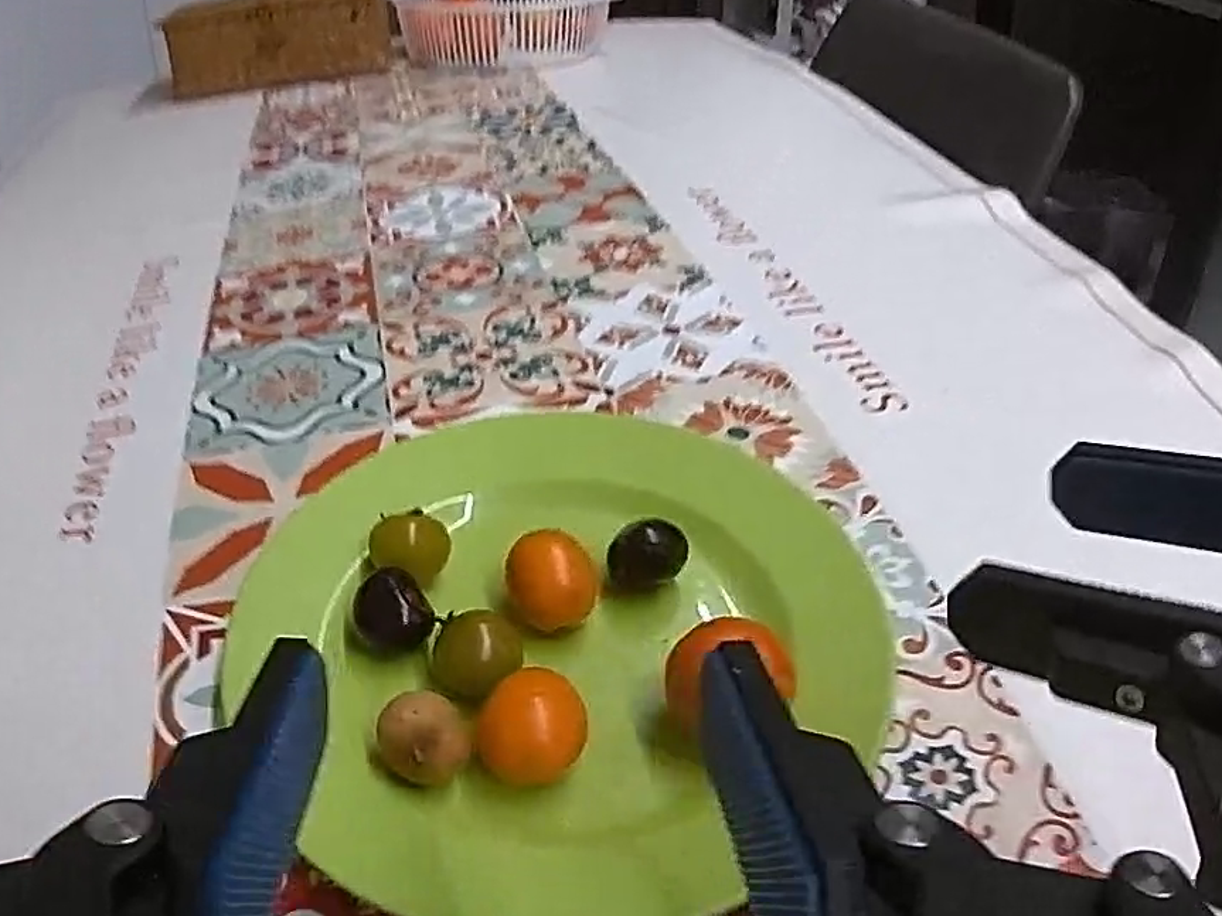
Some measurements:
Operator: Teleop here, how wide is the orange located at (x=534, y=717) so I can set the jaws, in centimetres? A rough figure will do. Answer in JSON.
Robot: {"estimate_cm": 3}
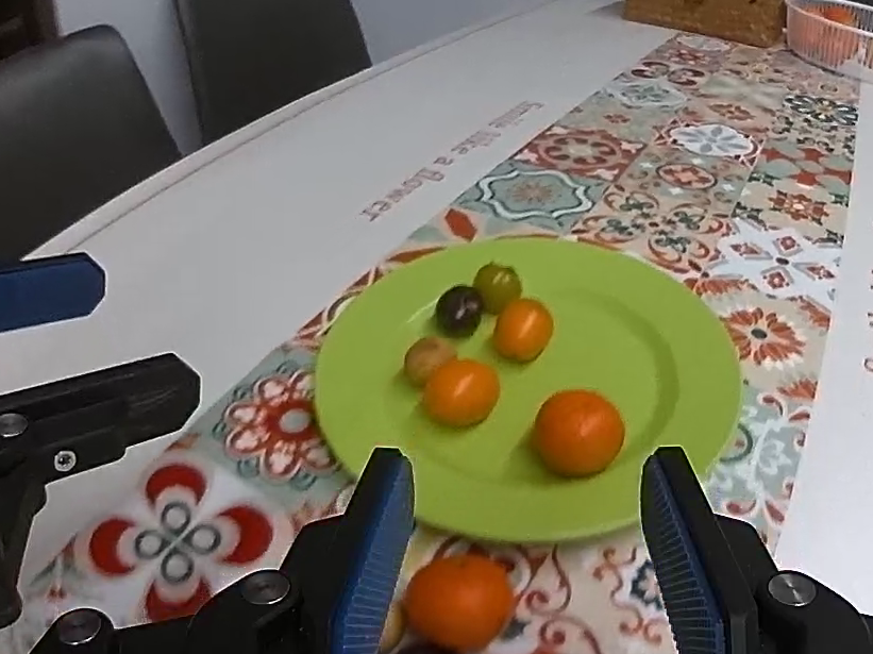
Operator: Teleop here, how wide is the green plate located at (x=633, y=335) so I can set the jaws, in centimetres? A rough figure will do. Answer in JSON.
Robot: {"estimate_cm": 21}
